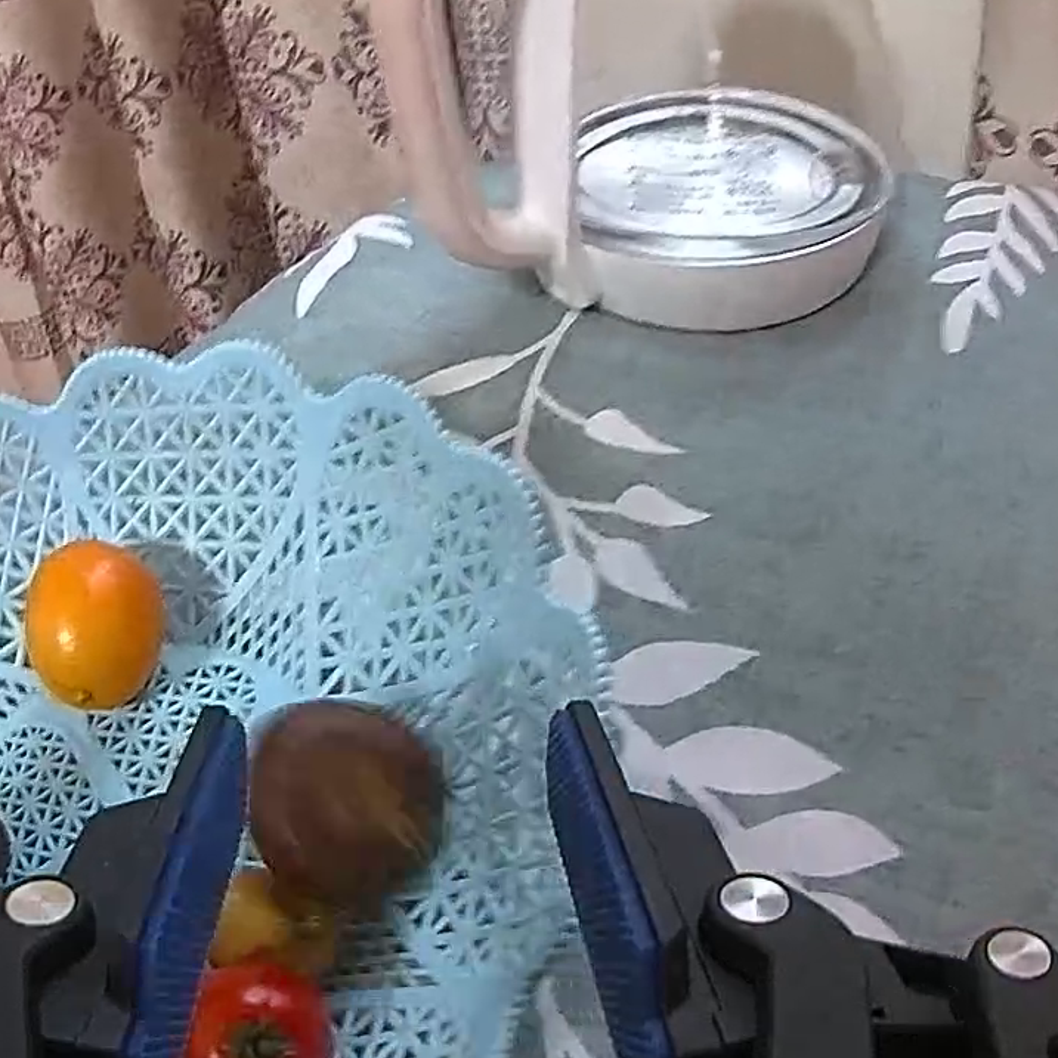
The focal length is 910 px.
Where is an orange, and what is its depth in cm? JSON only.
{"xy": [96, 612], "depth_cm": 20.6}
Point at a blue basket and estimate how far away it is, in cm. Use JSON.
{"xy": [327, 544], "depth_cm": 22.4}
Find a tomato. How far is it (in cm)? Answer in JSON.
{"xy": [260, 1024], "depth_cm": 12.9}
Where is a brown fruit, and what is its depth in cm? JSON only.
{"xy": [343, 785], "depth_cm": 16.7}
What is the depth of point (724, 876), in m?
0.08
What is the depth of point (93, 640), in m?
0.20
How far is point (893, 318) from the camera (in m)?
0.29
